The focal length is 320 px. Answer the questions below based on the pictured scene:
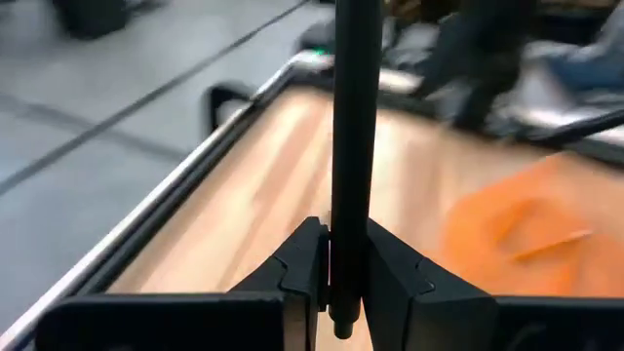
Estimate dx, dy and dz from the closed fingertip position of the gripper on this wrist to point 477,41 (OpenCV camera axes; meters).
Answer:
(0.107, -0.117, 0.115)

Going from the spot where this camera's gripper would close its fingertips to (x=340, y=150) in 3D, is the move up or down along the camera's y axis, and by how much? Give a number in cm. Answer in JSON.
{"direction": "up", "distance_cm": 2.6}

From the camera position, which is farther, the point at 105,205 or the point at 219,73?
the point at 219,73

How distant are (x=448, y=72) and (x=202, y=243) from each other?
11.13 inches

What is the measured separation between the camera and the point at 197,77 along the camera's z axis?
8.455 ft

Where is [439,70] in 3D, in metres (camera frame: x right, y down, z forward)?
(0.082, -0.071, 0.206)

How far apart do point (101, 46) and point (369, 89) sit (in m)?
3.532

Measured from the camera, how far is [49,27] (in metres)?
2.949

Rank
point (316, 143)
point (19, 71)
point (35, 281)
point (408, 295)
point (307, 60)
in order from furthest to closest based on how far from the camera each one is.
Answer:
point (19, 71) → point (35, 281) → point (307, 60) → point (316, 143) → point (408, 295)

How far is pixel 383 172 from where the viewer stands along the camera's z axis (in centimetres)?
46.9

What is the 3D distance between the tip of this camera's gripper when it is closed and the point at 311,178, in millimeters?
329

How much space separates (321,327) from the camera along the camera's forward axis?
0.287m

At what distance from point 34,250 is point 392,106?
1.493 metres

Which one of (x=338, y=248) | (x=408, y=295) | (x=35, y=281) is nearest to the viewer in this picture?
(x=408, y=295)

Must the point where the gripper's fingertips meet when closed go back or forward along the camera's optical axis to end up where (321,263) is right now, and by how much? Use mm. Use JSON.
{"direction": "back", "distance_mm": 21}

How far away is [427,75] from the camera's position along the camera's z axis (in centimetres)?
20.5

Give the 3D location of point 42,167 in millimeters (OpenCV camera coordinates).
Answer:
(-1405, -57, 1614)

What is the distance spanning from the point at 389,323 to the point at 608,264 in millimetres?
466

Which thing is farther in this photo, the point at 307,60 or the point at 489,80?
the point at 307,60

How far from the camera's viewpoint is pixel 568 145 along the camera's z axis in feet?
1.844

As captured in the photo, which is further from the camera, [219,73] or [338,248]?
[219,73]

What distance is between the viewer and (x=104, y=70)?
2477 millimetres

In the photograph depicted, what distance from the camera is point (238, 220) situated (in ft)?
1.204

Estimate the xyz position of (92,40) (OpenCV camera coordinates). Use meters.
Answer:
(-2.046, -1.271, 2.877)

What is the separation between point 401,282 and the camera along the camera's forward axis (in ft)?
0.210

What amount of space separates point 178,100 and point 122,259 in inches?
87.23

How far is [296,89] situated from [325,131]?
15.1cm
